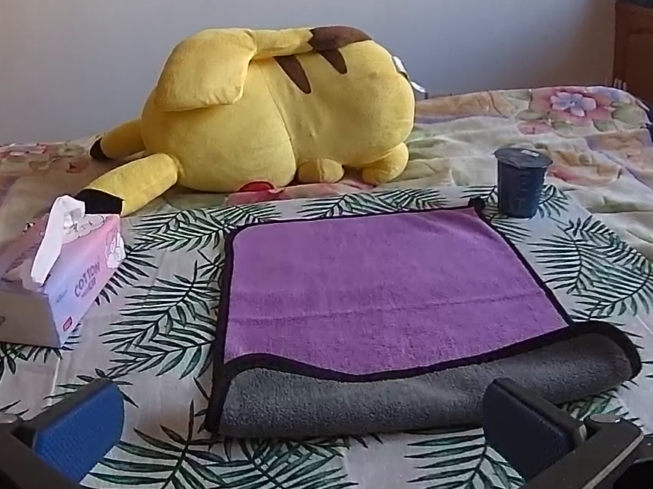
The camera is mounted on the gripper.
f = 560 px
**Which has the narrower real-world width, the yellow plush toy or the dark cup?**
dark cup

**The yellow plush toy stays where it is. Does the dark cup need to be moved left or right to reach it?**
left

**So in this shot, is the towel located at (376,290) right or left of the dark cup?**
left

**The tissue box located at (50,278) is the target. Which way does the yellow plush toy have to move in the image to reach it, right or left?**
left

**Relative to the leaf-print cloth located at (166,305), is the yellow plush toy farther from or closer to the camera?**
farther

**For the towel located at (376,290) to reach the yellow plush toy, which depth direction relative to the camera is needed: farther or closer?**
farther

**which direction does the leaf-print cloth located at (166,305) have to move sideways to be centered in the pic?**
right

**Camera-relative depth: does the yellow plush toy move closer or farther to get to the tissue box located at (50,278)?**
closer

